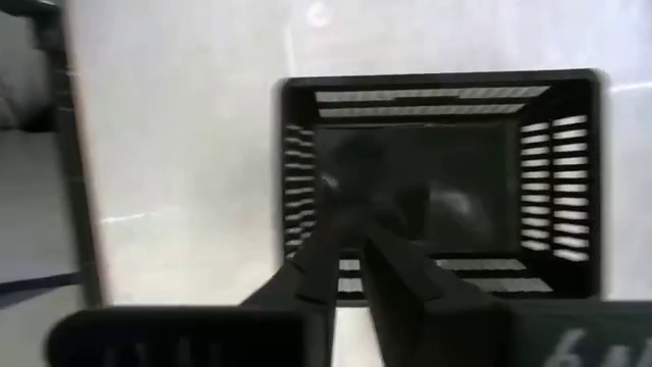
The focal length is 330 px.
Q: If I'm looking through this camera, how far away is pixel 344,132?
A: 215 mm
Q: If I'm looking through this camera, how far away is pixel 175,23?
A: 224 mm
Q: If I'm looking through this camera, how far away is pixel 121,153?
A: 229 mm
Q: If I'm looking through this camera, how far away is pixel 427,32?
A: 210 mm
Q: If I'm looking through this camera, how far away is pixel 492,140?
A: 208 mm
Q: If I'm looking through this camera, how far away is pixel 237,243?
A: 223 mm
